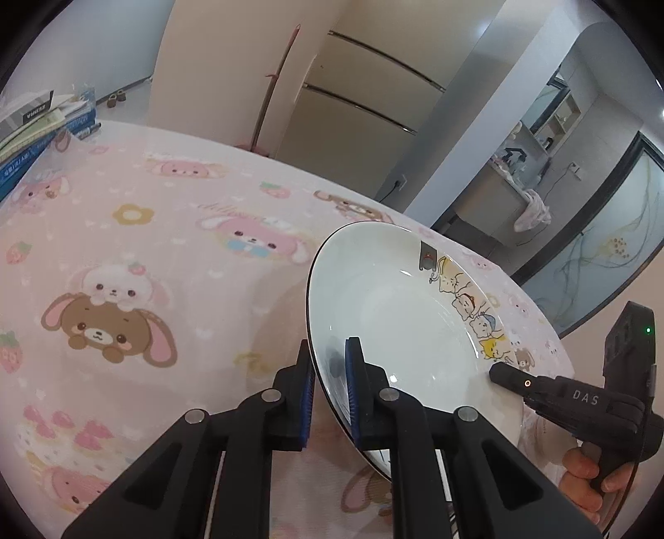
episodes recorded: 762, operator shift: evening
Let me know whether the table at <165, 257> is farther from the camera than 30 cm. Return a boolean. false
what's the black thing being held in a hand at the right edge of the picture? it's a black hand-held gripper device with "das" written on it.
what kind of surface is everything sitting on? a table with a pink cartoon-print tablecloth
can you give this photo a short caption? a gripper tilts a white cartoon plate up on a pink patterned tablecloth while another gripper reaches in from the right.
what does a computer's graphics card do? it handles the work of drawing images and video for the screen.
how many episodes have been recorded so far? 762 episodes
